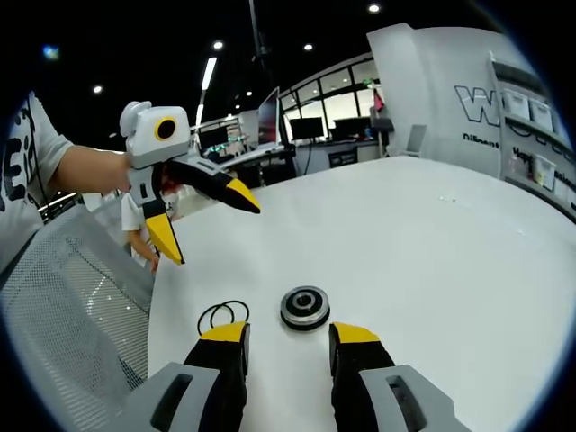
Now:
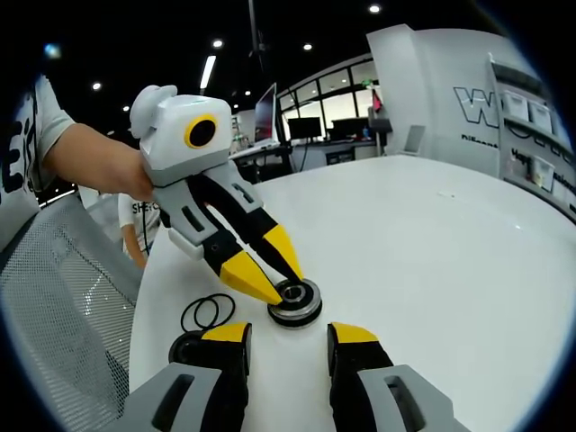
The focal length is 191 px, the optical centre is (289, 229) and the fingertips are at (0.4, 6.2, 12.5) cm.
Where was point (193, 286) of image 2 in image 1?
[206, 293]
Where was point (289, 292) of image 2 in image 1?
[300, 300]
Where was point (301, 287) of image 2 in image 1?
[311, 295]
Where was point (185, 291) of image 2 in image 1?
[199, 297]
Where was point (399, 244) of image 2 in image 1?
[401, 250]
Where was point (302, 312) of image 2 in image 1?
[312, 318]
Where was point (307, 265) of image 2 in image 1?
[314, 272]
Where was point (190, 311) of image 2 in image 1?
[206, 318]
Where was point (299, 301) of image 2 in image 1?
[309, 307]
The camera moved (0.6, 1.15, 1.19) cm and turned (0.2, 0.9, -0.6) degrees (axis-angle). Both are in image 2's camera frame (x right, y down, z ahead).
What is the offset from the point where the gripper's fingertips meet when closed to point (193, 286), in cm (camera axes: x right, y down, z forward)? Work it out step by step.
In image 1: (206, 293)
Lens distortion: too large to triangulate
Estimated depth: about 19.0 cm
Right of the camera: about -10.9 cm
Down from the camera: about 6.4 cm
From the fingertips = (right, down, depth) - fingertips = (-10.9, 6.4, 19.0) - (0.4, 6.2, 12.5) = (-11.3, 0.2, 6.5) cm
Between the fingers? no
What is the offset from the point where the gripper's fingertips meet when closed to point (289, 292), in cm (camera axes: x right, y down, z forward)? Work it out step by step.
In image 1: (300, 300)
Lens distortion: small
Without the rotation = (300, 300) rotated by (-0.2, -0.9, 0.6) degrees = (296, 301)
Shift in y = 301 - 292 = 9 px, too small to triangulate
Estimated depth: about 14.0 cm
Right of the camera: about 0.0 cm
Down from the camera: about 4.8 cm
From the fingertips = (right, down, depth) - fingertips = (0.0, 4.8, 14.0) - (0.4, 6.2, 12.5) = (-0.4, -1.4, 1.5) cm
Between the fingers? maybe
